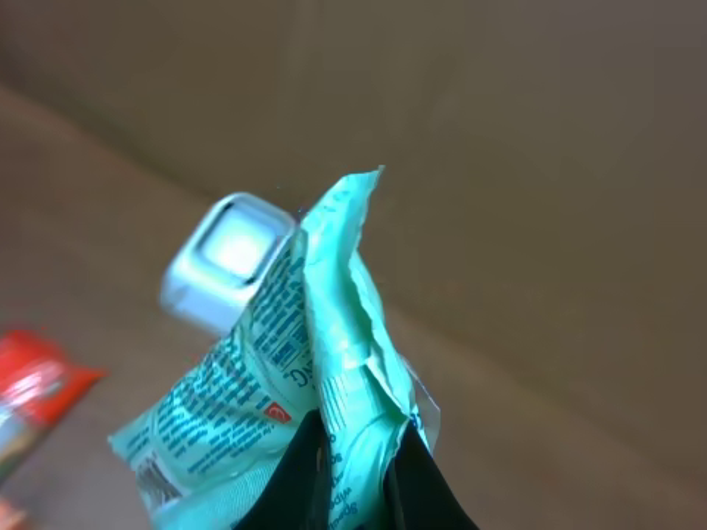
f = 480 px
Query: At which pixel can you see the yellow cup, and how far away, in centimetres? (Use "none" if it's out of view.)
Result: none
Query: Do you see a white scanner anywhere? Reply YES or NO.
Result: YES.
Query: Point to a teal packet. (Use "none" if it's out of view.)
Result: <286, 374>
